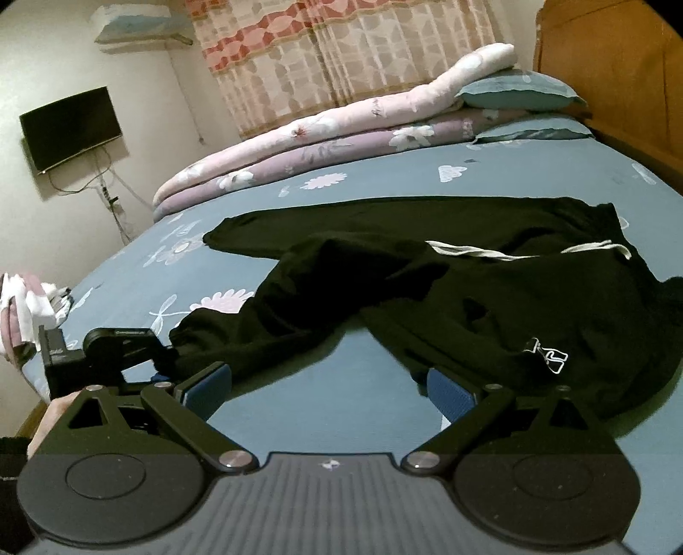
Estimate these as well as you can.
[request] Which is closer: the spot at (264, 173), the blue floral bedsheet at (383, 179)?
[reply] The blue floral bedsheet at (383, 179).
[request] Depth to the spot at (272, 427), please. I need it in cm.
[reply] 26.5 centimeters.
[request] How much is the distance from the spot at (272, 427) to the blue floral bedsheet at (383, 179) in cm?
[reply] 67.0 centimeters.
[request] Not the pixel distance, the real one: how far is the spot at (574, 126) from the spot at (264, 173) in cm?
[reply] 117.7 centimeters.
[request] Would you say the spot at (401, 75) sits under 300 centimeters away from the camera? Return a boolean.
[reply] True
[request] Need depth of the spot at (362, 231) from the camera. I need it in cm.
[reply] 52.8 centimeters.
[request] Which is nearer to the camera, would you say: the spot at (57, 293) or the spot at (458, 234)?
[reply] The spot at (458, 234).
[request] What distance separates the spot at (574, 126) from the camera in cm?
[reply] 68.6 centimeters.
